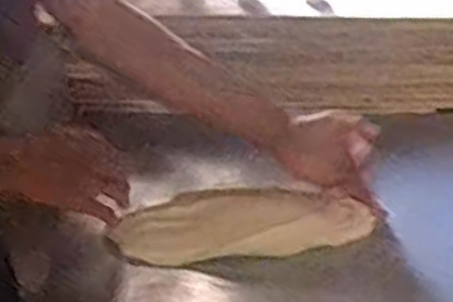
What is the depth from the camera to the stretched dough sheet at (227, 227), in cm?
99.7
